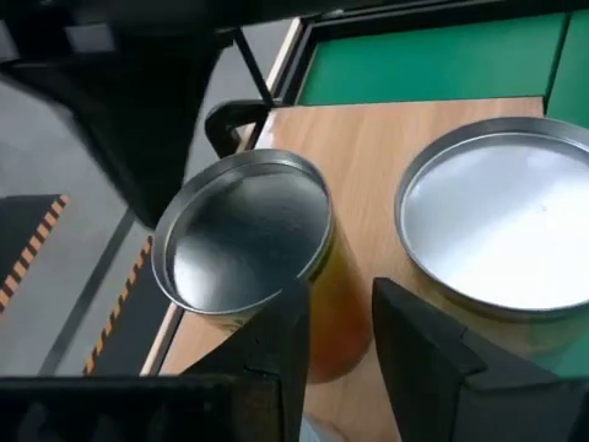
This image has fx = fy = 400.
**Where in the image do you see an orange-labelled can, and how far from the camera (in m)?**
(241, 233), 0.124 m

**Where in the image can you see a wide can?**
(529, 215)

